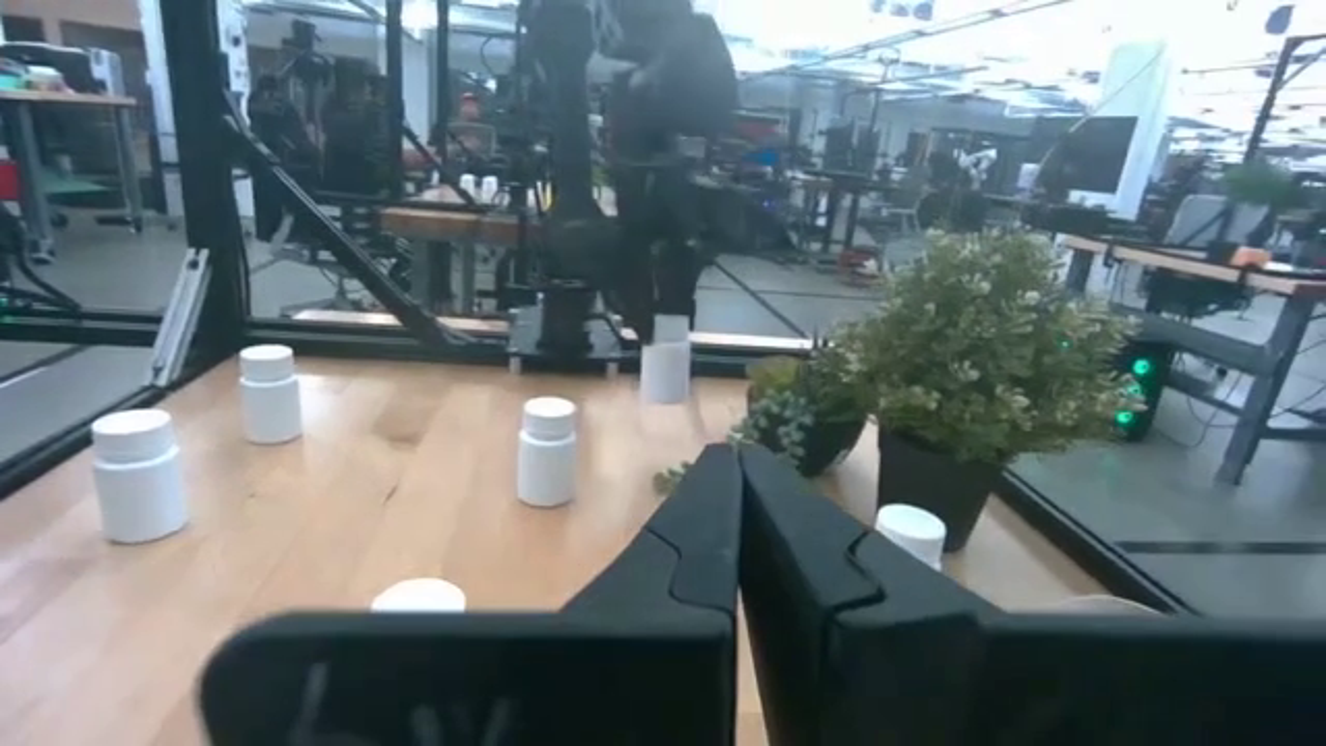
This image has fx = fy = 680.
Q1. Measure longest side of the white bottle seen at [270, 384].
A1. The longest measurement of the white bottle seen at [270, 384] is around 0.073 m.

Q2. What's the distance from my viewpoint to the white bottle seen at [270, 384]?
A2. The white bottle seen at [270, 384] sits 0.505 m from the camera.

